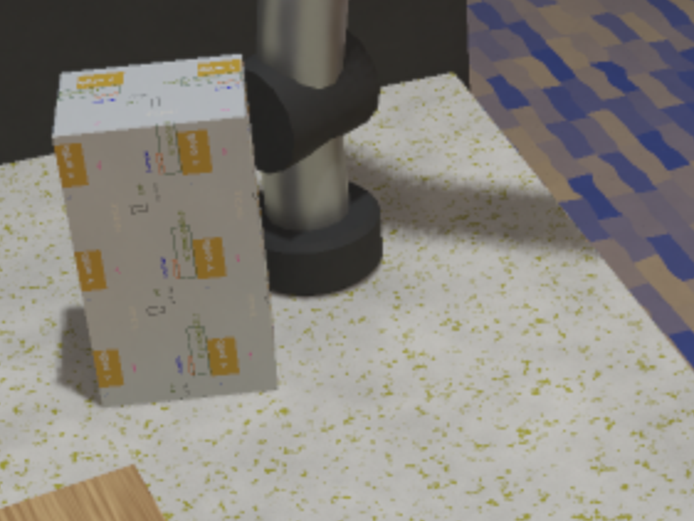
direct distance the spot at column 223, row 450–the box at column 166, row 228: 0.116 m
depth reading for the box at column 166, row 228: 0.855 m
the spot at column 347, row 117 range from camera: 0.949 m
